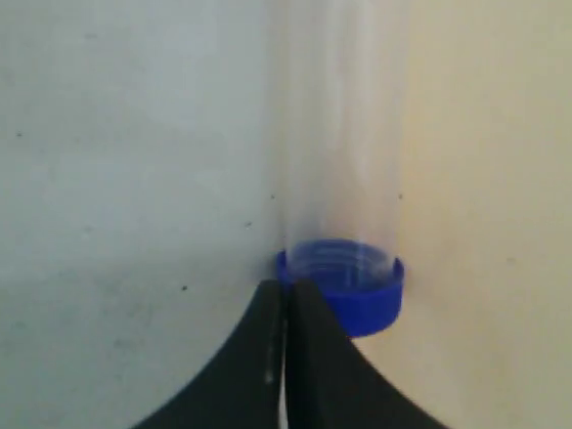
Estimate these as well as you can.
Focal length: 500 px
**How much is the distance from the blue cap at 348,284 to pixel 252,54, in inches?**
Close to 2.4 in.

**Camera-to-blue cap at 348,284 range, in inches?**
It's 4.9 in away.

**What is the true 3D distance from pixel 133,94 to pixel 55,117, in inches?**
roughly 0.6 in

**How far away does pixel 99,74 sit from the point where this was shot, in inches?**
Its depth is about 4.2 in.

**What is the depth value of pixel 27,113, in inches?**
4.0 in from the camera.

